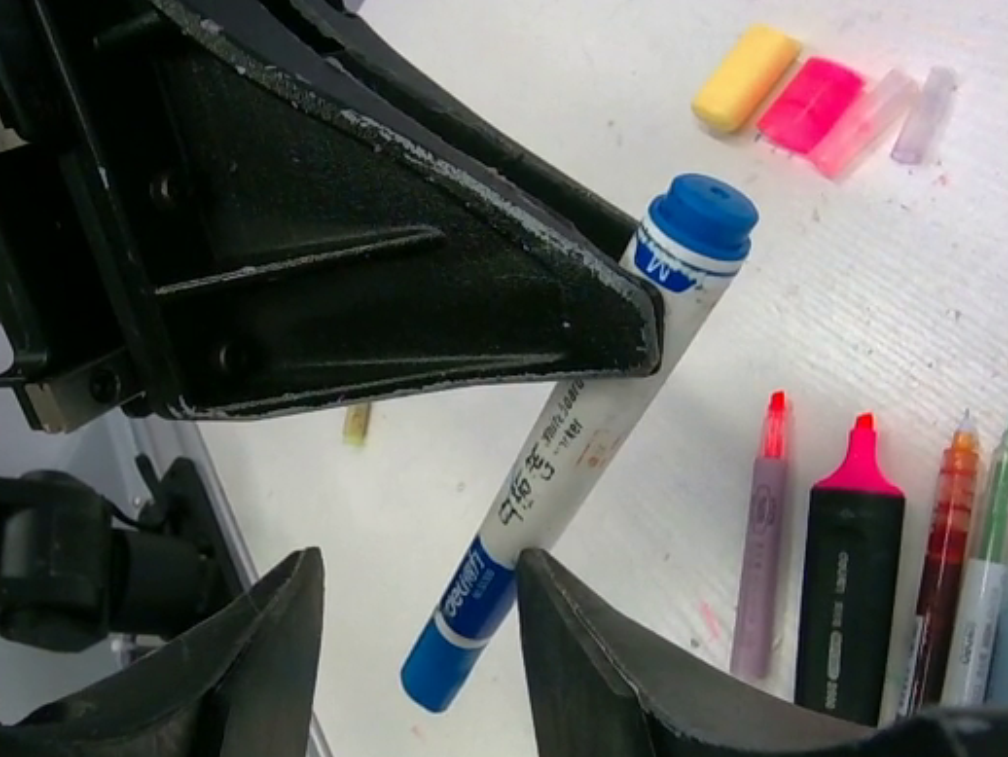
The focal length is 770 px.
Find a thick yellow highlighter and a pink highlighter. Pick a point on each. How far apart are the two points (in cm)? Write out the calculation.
Thick yellow highlighter: pixel (763, 53), depth ≈ 30.1 cm
Pink highlighter: pixel (824, 88), depth ≈ 28.2 cm
Difference across the image ≈ 2.6 cm
Depth difference = 30.1 − 28.2 = 1.9 cm
Distance = √(difference across the image² + depth difference²) = √(2.6² + 1.9²) = 3.2 cm
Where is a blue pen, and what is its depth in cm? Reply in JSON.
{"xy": [1005, 666], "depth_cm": 21.0}
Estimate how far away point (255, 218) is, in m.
0.124
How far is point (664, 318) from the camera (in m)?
0.113
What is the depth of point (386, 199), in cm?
11.4
